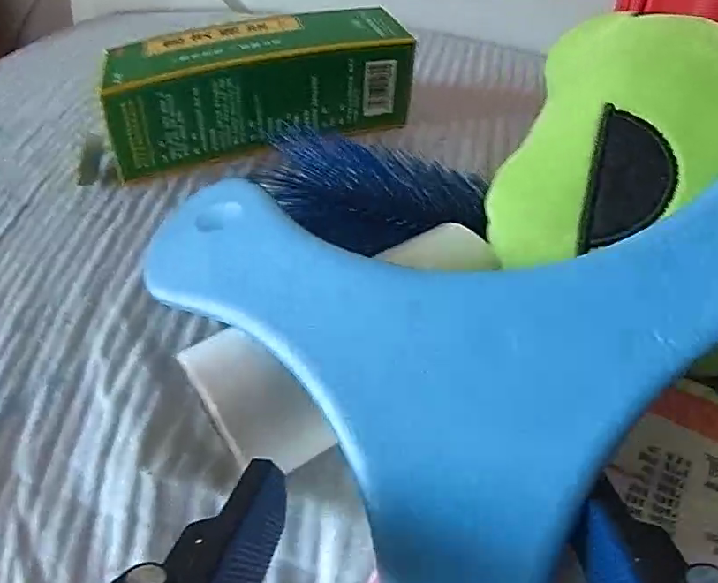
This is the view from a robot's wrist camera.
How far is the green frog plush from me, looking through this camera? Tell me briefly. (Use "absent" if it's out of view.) Close to 134 mm.
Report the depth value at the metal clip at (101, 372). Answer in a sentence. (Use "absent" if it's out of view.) absent
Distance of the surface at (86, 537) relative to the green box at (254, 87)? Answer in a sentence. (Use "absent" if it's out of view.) I'd say 196 mm.
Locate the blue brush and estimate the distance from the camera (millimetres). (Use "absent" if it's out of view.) (369, 185), 214 mm
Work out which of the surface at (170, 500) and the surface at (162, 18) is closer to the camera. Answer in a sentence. The surface at (170, 500) is nearer the lens.
